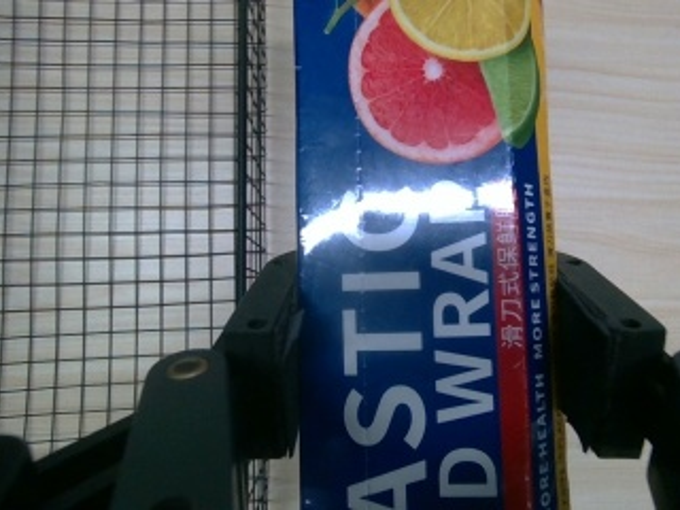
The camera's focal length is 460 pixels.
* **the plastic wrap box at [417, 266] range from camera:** 75 mm.
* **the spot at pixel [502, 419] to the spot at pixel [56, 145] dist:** 268 mm.
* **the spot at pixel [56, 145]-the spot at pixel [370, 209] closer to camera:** The spot at pixel [370, 209].
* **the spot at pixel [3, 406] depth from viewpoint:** 244 mm.
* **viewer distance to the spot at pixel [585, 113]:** 262 mm.
